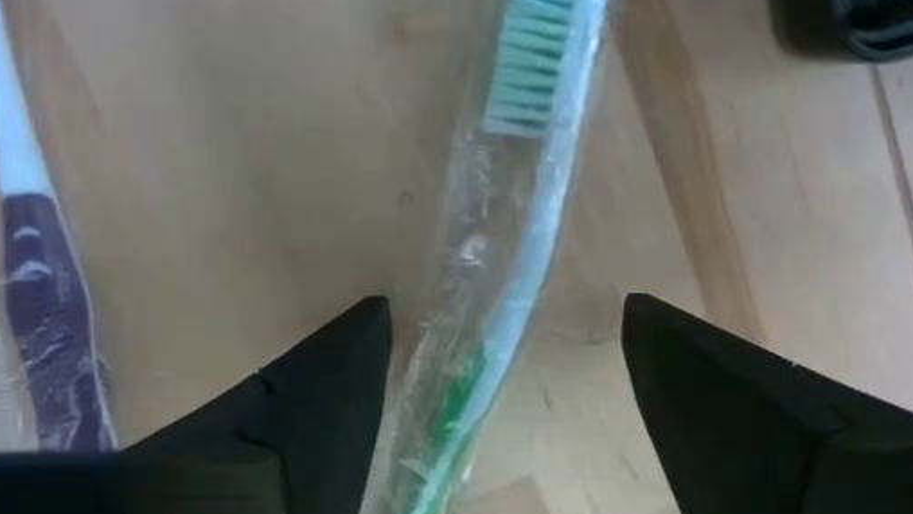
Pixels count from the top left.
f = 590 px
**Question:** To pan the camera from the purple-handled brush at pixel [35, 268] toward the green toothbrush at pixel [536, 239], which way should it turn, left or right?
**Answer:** right

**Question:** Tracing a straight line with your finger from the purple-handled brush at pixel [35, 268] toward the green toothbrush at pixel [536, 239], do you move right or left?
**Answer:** right

